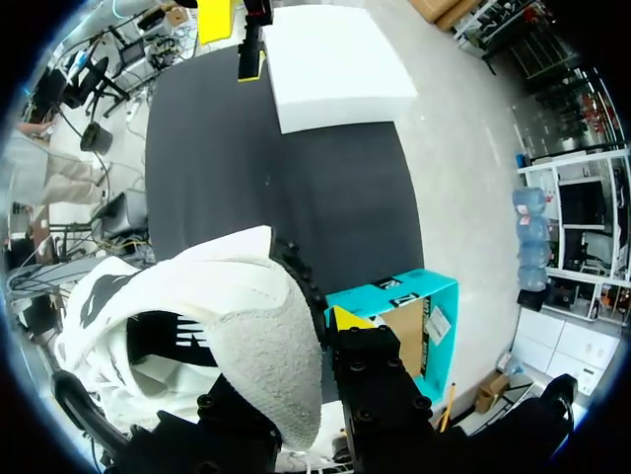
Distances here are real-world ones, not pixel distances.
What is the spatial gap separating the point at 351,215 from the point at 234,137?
34.8cm

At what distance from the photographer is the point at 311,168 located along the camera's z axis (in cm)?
47.4

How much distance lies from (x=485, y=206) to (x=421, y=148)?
851 mm

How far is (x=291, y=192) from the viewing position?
0.471 m

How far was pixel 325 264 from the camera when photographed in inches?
19.12

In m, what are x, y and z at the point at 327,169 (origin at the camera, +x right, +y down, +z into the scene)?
(0.025, -0.150, 0.479)

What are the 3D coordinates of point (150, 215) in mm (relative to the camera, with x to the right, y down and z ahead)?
(-448, -46, 428)

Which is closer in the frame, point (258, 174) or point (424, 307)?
point (258, 174)

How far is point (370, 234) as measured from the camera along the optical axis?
1.627 ft

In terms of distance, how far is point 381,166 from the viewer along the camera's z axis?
0.494 m

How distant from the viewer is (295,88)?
323 millimetres

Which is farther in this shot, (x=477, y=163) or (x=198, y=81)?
(x=477, y=163)

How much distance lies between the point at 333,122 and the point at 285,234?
0.959 ft

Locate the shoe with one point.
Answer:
(167, 346)

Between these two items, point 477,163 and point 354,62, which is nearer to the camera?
point 354,62

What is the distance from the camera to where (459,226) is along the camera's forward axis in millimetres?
1396

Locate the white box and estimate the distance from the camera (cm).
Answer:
(335, 59), 32.9 cm

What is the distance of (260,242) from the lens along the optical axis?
4.33 inches

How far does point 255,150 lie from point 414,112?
1.488 m
